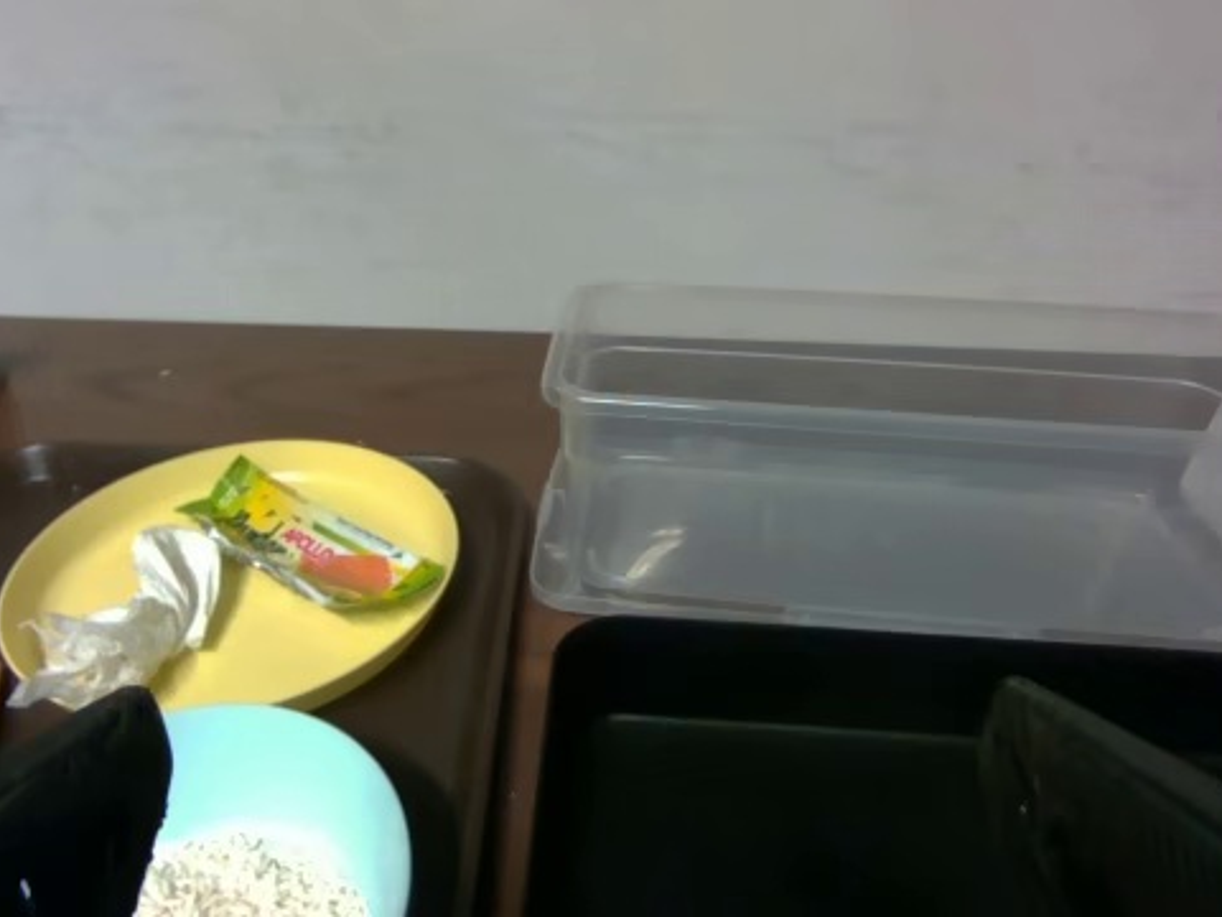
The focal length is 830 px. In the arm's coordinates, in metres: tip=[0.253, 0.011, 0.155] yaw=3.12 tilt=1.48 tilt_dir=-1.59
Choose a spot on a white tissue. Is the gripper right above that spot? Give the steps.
White tissue: at (103, 650)
Spot straight below the gripper: below the image
Gap right in the image ≈ -0.158 m
Gap up in the image ≈ 0.147 m
Image right, in the arm's axes = (cos(yaw), sin(yaw)) = (cos(3.12), sin(3.12)) = (-1.000, 0.022)
Image up, in the arm's axes = (-sin(yaw), cos(yaw)) = (-0.022, -1.000)
Move = gap right × image right + gap up × image up = -0.158 × (-1.000, 0.022) + 0.147 × (-0.022, -1.000) = (0.155, -0.150) m
New position = tip + move = (0.253, 0.011) + (0.155, -0.150) = (0.408, -0.139) m
Length of the move = √(0.155² + (-0.150)²) = 0.216 m
Lined up (within 0.02 m)? 0.216 ≥ 0.02, so no
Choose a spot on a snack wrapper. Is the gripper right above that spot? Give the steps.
Snack wrapper: at (273, 531)
Spot straight below the gripper: below the image
Gap right in the image ≈ -0.135 m
Gap up in the image ≈ 0.253 m
Image right, in the arm's axes = (cos(yaw), sin(yaw)) = (cos(3.12), sin(3.12)) = (-1.000, 0.022)
Image up, in the arm's axes = (-sin(yaw), cos(yaw)) = (-0.022, -1.000)
Move = gap right × image right + gap up × image up = -0.135 × (-1.000, 0.022) + 0.253 × (-0.022, -1.000) = (0.129, -0.256) m
New position = tip + move = (0.253, 0.011) + (0.129, -0.256) = (0.382, -0.245) m
Length of the move = √(0.129² + (-0.256)²) = 0.287 m
Lined up (within 0.02 m)? 0.287 ≥ 0.02, so no
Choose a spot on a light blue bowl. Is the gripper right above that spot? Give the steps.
Light blue bowl: at (278, 775)
Spot straight below the gripper: below the image
Gap right in the image ≈ -0.086 m
Gap up in the image ≈ 0.103 m
Image right, in the arm's axes = (cos(yaw), sin(yaw)) = (cos(3.12), sin(3.12)) = (-1.000, 0.022)
Image up, in the arm's axes = (-sin(yaw), cos(yaw)) = (-0.022, -1.000)
Move = gap right × image right + gap up × image up = -0.086 × (-1.000, 0.022) + 0.103 × (-0.022, -1.000) = (0.084, -0.105) m
New position = tip + move = (0.253, 0.011) + (0.084, -0.105) = (0.337, -0.094) m
Length of the move = √(0.084² + (-0.105)²) = 0.134 m
Lined up (within 0.02 m)? 0.134 ≥ 0.02, so no
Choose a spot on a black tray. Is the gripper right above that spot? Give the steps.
Black tray: at (759, 788)
Spot straight below the gripper: below the image
Gap right in the image ≈ 0.065 m
Gap up in the image ≈ 0.122 m
Image right, in the arm's axes = (cos(yaw), sin(yaw)) = (cos(3.12), sin(3.12)) = (-1.000, 0.022)
Image up, in the arm's axes = (-sin(yaw), cos(yaw)) = (-0.022, -1.000)
Move = gap right × image right + gap up × image up = 0.065 × (-1.000, 0.022) + 0.122 × (-0.022, -1.000) = (-0.068, -0.121) m
New position = tip + move = (0.253, 0.011) + (-0.068, -0.121) = (0.185, -0.110) m
Length of the move = √((-0.068)² + (-0.121)²) = 0.139 m
Lined up (within 0.02 m)? 0.139 ≥ 0.02, so no
